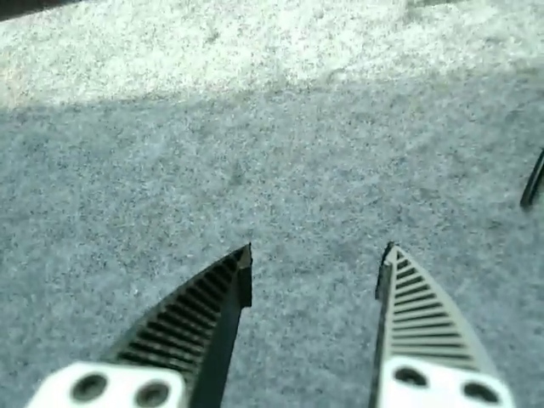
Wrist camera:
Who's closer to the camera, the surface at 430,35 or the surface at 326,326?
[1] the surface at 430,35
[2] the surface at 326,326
[2] the surface at 326,326
